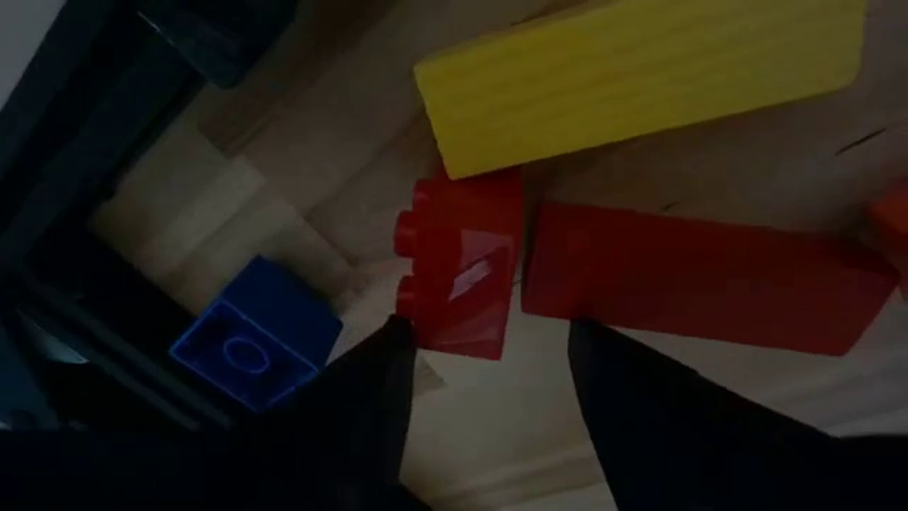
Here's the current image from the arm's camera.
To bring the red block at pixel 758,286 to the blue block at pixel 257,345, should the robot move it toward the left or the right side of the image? left
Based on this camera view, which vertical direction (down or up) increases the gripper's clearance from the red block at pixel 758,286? down
